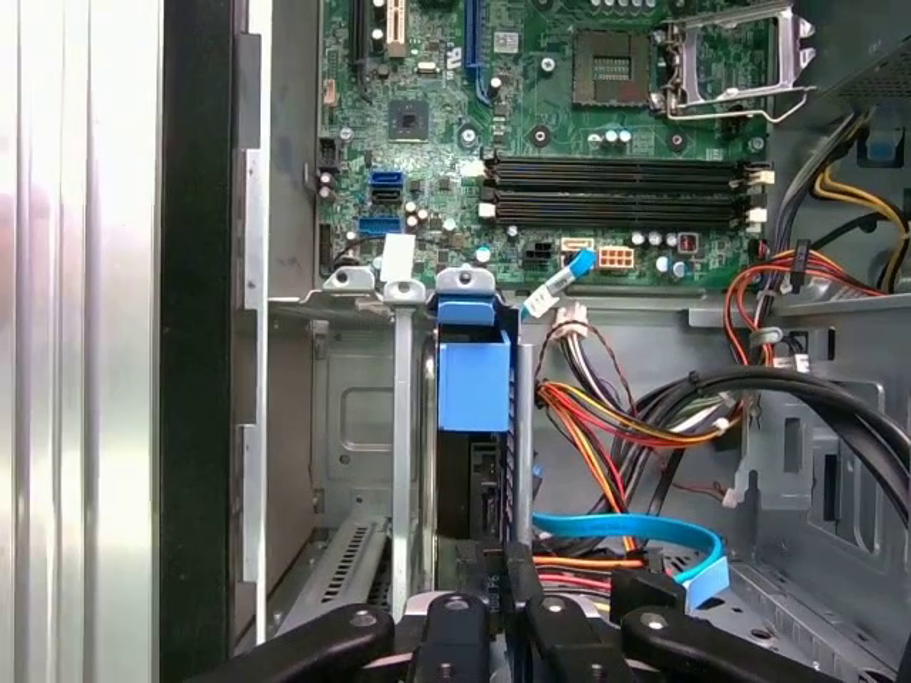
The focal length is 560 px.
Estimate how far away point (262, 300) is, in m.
0.156
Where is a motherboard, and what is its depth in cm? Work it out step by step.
Position in the image: (498, 131)
Edge pixels: (319, 145), (765, 145)
Span in the image = 765 − 319 = 446 px
True span ≈ 24.1 cm
Depth = focal length × true span / span in the image = 560 × 24.1 / 446 = 30.3 cm
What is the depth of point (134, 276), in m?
0.323
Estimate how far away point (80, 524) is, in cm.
32.4
